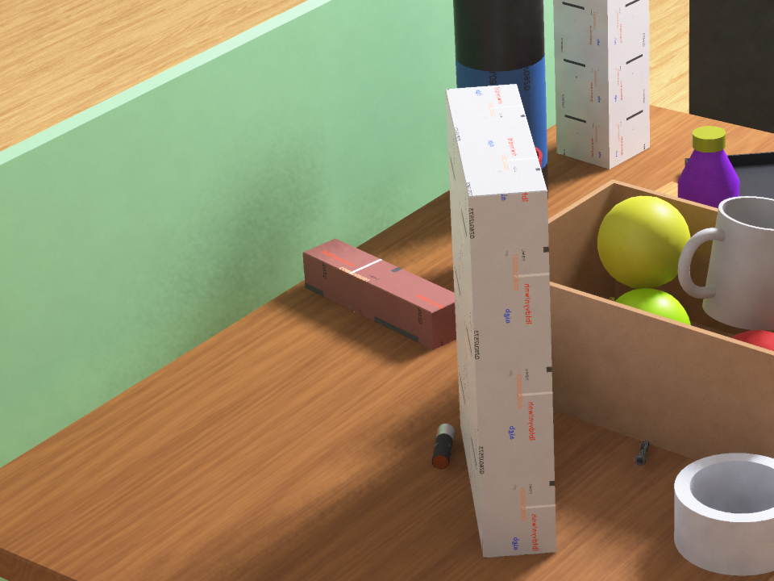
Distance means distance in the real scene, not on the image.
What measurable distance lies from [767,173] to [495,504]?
738 mm

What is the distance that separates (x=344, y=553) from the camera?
6.145ft

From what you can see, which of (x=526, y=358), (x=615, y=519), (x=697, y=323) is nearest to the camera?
(x=526, y=358)

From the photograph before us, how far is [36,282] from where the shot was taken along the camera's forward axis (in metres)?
2.098

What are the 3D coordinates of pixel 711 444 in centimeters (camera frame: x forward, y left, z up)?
(194.9, -26.3, -12.5)

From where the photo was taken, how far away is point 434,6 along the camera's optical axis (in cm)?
247.7

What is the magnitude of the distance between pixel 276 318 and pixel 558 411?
1.039 ft

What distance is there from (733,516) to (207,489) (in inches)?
17.29

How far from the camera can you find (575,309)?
1.988 meters

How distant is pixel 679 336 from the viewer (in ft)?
6.319

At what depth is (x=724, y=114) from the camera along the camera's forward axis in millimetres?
2817

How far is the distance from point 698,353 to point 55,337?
0.585 m

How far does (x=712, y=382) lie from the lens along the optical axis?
1923mm

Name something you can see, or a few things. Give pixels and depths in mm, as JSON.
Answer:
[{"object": "box", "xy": [381, 292], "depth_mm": 2185}]

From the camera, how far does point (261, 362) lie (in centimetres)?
215.3

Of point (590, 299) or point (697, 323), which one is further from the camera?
point (697, 323)

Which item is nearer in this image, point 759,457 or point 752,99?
point 759,457

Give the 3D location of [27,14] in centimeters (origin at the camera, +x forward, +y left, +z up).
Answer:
(546.6, 81.8, 62.9)
